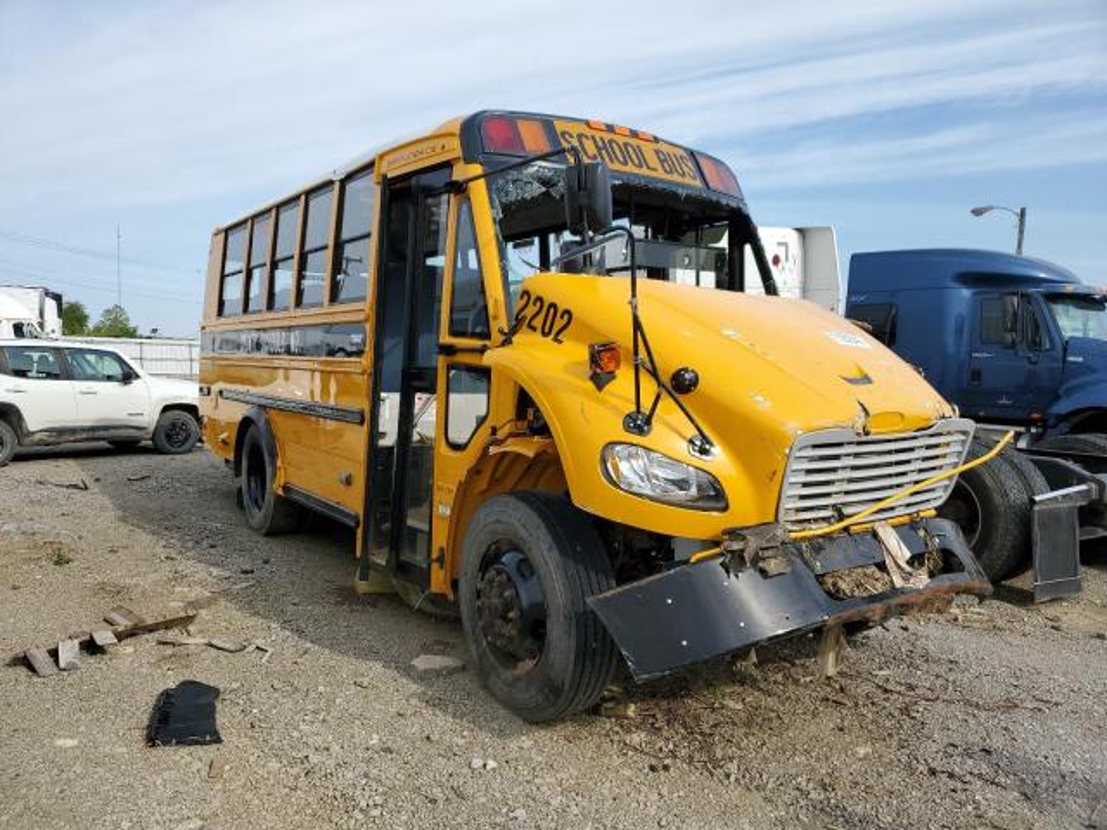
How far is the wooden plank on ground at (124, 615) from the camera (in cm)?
519.1
